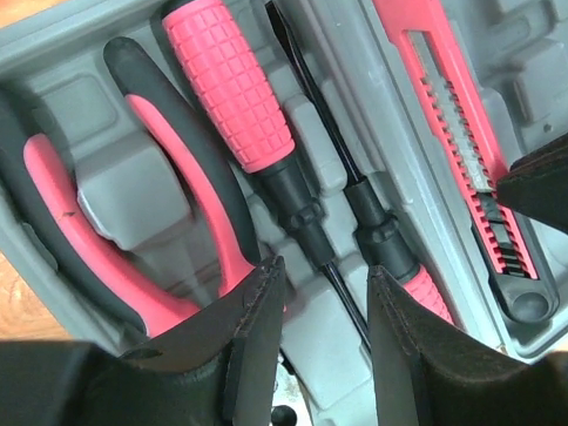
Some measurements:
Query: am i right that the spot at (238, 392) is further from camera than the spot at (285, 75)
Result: no
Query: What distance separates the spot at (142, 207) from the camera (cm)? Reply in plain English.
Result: 14.6 cm or so.
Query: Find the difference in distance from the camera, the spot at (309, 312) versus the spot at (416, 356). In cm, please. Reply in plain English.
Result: Close to 9.2 cm.
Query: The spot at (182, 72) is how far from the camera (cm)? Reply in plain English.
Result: Approximately 14.7 cm.
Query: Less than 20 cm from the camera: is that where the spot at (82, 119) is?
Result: yes
